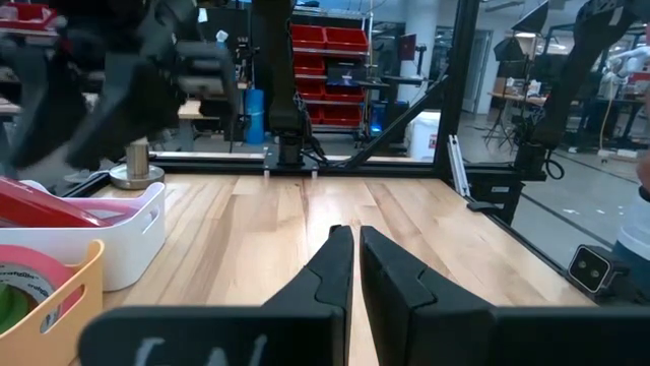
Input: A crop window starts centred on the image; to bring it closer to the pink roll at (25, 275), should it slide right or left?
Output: left
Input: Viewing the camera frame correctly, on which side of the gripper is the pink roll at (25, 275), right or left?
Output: left
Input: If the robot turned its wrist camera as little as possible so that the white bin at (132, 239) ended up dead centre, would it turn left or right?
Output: left
